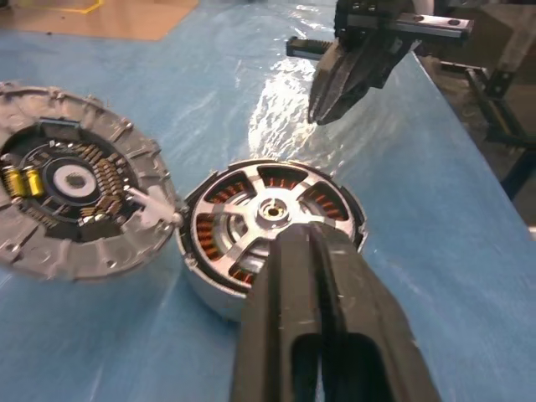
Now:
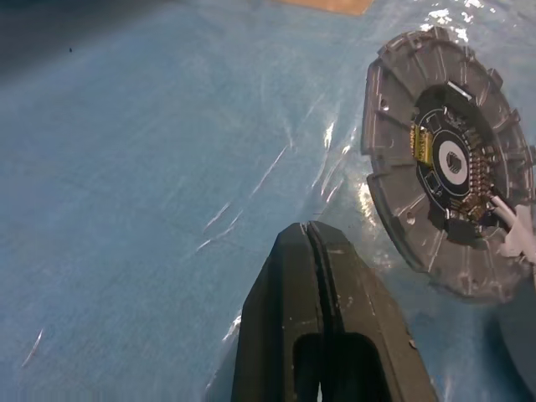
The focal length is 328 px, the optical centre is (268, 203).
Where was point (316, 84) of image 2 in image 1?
hidden
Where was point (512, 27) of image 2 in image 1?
[291, 33]
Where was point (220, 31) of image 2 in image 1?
[12, 73]
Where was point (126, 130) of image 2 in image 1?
out of view
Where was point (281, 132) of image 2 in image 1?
hidden
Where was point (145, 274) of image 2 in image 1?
out of view
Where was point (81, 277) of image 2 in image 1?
out of view
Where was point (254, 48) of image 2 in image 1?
[45, 84]
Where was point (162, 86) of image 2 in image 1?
out of view
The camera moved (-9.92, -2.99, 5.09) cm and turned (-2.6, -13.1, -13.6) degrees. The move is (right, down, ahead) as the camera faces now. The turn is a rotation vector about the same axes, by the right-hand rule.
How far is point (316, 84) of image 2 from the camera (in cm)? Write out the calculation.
In image 1: hidden, so can't triangulate
Depth: about 26.8 cm
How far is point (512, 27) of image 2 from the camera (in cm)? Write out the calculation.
In image 1: (291, 33)
Lens distortion: too large to triangulate
Depth: about 39.8 cm
